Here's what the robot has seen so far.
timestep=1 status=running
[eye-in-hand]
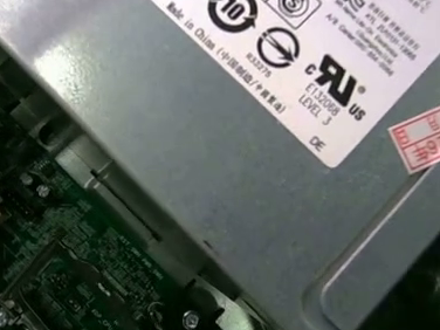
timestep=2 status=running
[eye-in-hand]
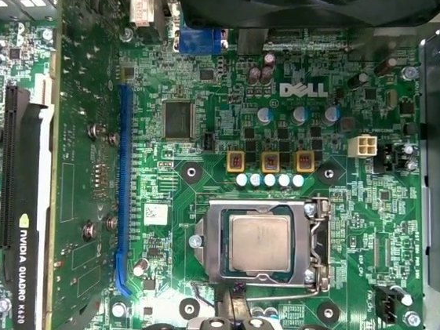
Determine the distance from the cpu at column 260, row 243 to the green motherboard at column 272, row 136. 5.8 cm.
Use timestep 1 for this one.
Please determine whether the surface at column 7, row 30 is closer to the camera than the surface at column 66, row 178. Yes.
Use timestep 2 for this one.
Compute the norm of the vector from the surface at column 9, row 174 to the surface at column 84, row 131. 7.7 cm.
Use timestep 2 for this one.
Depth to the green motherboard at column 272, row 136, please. 17.4 cm.
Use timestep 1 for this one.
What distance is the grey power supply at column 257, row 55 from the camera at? 6.5 cm.
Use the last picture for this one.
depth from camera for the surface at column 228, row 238 16.7 cm.
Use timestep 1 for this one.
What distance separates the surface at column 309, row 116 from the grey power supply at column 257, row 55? 1.1 cm.
